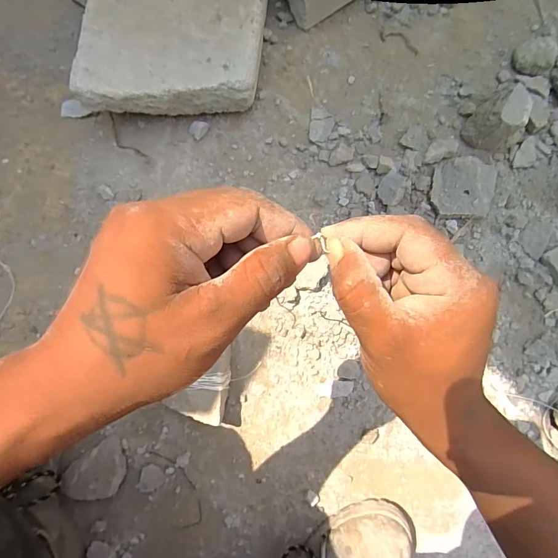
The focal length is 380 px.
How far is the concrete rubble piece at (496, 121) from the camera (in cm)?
52.2
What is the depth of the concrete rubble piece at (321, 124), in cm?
53.4
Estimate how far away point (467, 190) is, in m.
0.512
